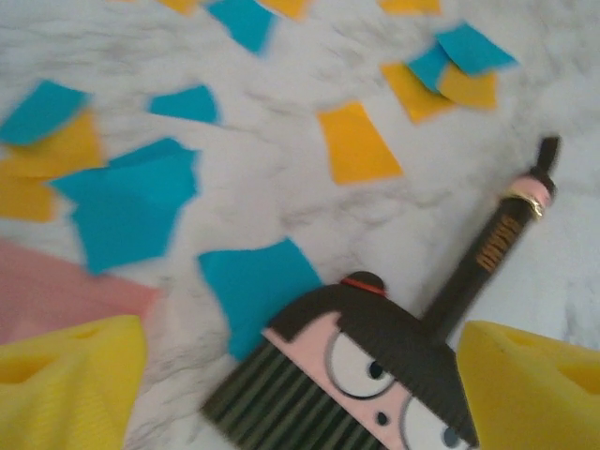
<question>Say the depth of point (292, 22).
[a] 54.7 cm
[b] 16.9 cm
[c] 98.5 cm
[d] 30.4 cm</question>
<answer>[d] 30.4 cm</answer>
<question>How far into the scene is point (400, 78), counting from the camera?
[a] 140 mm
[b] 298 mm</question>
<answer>[b] 298 mm</answer>
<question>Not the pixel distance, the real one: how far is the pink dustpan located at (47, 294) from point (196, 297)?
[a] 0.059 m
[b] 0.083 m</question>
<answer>[b] 0.083 m</answer>
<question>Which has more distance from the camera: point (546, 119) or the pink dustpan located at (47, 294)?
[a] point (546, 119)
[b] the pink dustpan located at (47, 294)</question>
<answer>[a] point (546, 119)</answer>
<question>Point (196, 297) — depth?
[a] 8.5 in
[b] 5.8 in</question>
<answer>[a] 8.5 in</answer>
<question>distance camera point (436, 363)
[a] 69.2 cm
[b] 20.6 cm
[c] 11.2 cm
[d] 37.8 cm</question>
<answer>[b] 20.6 cm</answer>
